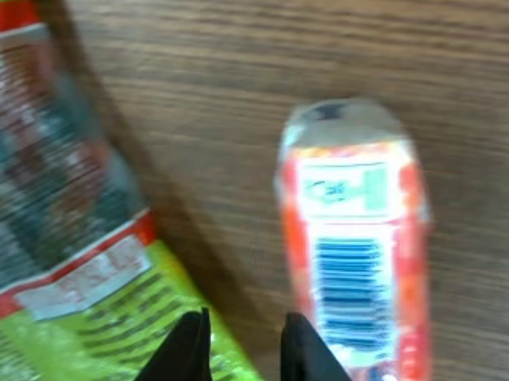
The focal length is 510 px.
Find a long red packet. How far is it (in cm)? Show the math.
Position in the image: (352, 195)
Endpoints: (293, 279), (425, 258)
Apparent span = sqrt((425 - 293)**2 + (279 - 258)**2) = 134 px
Physical span ~ 2.6 cm
Distance = focal length * physical span / apparent span = 510 * 2.6 / 134 = 9.9 cm
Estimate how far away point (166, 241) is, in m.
0.169
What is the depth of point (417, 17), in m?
0.134
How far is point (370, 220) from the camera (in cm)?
9.4
